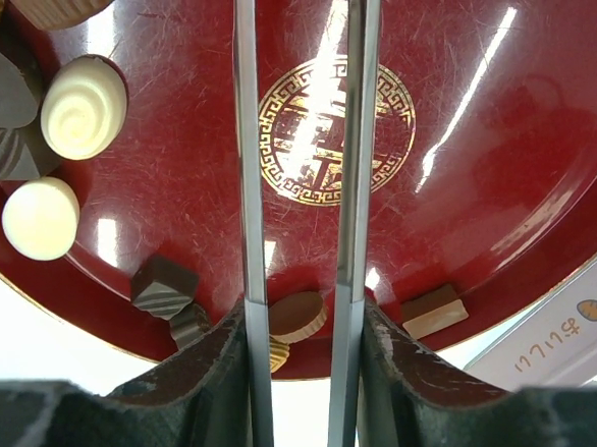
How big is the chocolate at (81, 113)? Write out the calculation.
Real size ≈ 3.7 cm
Edge pixels: (57, 154), (110, 66)
Size in pixels = √((110 - 57)² + (154 - 66)²) = 103 px
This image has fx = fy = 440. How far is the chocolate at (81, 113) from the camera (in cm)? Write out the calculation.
Distance from the camera = focal length × real size / size in pixels = 440 × 3.7 / 103 = 15.8 cm
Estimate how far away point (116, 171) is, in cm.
18.4
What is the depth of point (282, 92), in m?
0.171
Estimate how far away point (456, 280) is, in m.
0.260
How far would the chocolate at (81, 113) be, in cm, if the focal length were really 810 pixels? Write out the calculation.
Distance from the camera = focal length × real size / size in pixels = 810 × 3.7 / 103 = 29.1 cm
